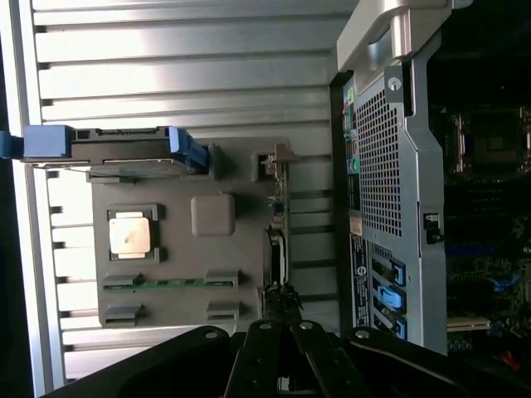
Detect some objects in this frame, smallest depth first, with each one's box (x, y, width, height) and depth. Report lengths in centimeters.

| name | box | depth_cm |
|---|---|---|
| CPU processor | [108, 205, 52, 60] | 34.6 |
| green RAM stick | [104, 279, 129, 12] | 34.9 |

